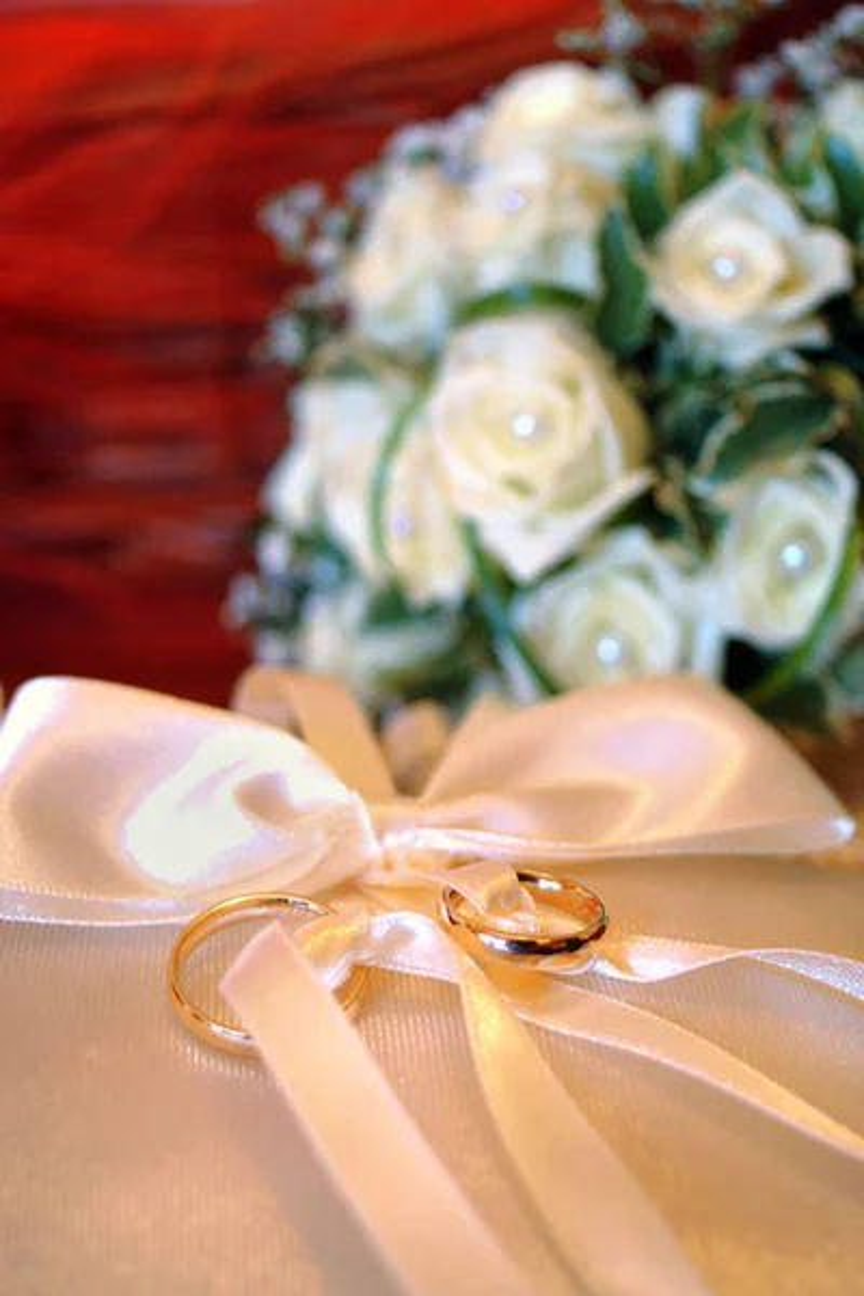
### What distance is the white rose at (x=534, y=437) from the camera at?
about 43 centimetres

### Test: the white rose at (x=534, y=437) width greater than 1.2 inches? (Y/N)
Y

